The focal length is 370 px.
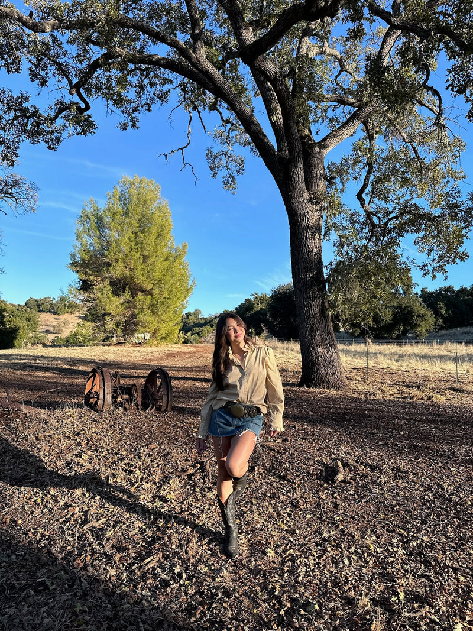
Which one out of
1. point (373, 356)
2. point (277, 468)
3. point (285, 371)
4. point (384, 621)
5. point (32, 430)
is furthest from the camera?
point (373, 356)

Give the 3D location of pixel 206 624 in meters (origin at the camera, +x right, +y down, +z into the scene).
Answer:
(-0.16, 1.65, 2.00)

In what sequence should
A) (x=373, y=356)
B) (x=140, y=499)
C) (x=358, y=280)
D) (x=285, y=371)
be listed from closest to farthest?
(x=140, y=499) < (x=358, y=280) < (x=285, y=371) < (x=373, y=356)

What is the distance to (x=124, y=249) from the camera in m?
22.1

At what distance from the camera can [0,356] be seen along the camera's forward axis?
51.7 ft

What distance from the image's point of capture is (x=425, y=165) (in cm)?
1066

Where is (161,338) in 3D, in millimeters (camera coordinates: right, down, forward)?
(-5136, 1571, 25375)

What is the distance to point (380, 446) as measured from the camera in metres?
4.61

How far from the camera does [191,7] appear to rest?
338 inches

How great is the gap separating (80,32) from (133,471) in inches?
341

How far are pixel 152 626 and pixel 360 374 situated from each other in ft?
32.7

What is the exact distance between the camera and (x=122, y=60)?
8.12 metres

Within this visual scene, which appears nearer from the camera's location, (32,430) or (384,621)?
(384,621)

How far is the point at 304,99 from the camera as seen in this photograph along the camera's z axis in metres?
9.02

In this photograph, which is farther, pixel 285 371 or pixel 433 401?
pixel 285 371

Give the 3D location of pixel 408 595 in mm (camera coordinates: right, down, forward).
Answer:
(1022, 1665, 2217)

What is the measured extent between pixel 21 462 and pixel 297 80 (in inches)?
382

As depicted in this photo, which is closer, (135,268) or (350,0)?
(350,0)

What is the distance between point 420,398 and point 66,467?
6.56 metres

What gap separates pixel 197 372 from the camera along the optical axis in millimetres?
12227

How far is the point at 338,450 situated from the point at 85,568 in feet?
9.57

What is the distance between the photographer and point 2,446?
4504 mm

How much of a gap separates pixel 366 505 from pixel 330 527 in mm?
536
